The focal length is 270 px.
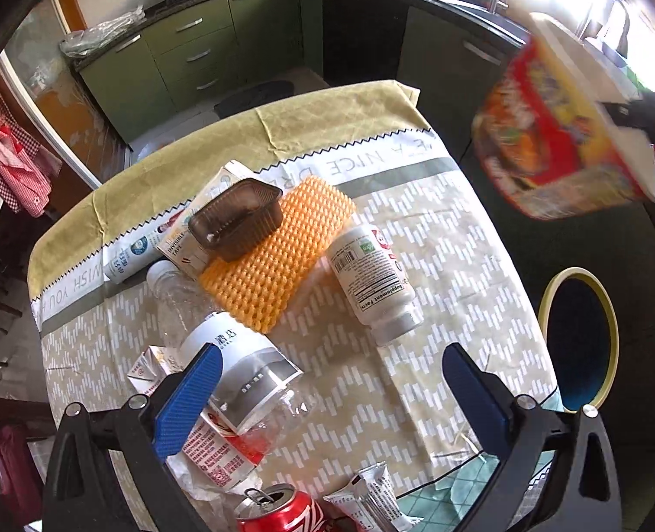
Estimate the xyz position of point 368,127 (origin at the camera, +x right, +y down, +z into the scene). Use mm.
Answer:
(49, -168, 288)

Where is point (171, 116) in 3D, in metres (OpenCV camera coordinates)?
(-0.987, -0.950, 1.278)

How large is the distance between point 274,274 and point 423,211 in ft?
0.517

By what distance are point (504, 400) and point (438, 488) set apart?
0.180 m

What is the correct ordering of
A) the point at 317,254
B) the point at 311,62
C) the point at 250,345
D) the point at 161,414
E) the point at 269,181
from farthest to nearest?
the point at 311,62 → the point at 269,181 → the point at 317,254 → the point at 250,345 → the point at 161,414

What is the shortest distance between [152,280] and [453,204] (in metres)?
0.298

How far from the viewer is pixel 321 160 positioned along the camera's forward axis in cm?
27.1

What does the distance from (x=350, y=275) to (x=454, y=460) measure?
18.7 cm

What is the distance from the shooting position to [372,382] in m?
0.195

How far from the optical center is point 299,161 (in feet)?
0.889

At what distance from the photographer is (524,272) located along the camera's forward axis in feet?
2.338

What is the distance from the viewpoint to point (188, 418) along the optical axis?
75mm

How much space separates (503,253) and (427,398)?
165mm

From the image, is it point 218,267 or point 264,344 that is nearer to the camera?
point 264,344

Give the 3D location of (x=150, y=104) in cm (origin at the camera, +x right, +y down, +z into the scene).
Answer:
(-105.7, -96.9, 110.5)

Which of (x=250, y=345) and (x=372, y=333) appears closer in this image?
(x=250, y=345)

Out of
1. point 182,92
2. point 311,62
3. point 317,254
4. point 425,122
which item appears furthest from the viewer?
point 311,62

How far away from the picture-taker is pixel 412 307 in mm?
176

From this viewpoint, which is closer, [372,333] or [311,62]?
[372,333]

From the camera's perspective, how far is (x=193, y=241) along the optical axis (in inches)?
8.41

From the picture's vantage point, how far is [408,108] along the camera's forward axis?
0.960 ft

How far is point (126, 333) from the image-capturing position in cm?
20.6

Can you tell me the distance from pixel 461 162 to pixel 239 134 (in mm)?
786
